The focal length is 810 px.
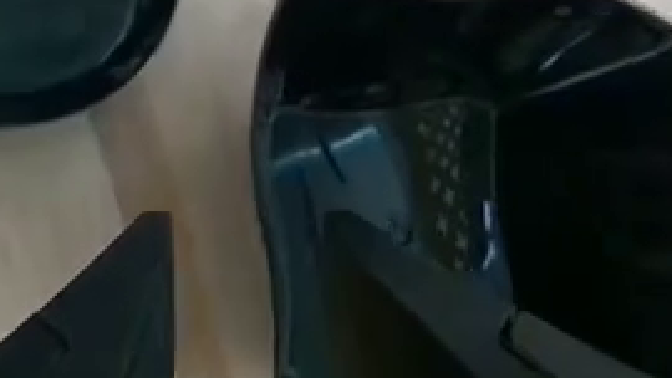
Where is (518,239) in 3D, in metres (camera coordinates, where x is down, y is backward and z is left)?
(0.010, -0.174, -0.036)

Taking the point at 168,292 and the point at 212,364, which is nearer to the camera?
the point at 168,292

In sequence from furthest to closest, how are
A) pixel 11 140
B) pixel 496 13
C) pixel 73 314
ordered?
pixel 496 13 → pixel 11 140 → pixel 73 314

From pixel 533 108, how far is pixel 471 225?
2.7cm

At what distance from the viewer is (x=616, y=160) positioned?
16.7 centimetres

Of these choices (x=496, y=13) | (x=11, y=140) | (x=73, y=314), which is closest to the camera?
(x=73, y=314)

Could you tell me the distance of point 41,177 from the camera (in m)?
0.139

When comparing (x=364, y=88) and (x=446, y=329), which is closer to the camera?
(x=446, y=329)

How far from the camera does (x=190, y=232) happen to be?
5.98 inches

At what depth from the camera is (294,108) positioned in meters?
0.155

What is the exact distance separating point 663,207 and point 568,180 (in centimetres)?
1.7

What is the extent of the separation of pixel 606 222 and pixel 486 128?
2.8 cm

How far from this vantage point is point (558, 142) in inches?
6.71

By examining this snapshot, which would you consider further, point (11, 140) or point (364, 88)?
point (364, 88)

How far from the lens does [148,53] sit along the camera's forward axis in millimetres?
140

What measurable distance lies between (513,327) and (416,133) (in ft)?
0.305

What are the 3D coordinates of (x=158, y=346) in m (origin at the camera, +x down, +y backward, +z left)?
(0.016, -0.082, 0.018)

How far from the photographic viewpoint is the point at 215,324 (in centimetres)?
15.4

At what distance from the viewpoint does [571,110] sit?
16.9 centimetres

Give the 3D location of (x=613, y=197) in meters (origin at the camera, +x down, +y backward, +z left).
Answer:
(0.001, -0.167, -0.052)

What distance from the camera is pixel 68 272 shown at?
5.55 inches

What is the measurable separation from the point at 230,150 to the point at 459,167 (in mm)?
48

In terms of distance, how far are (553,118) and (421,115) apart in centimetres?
2.6
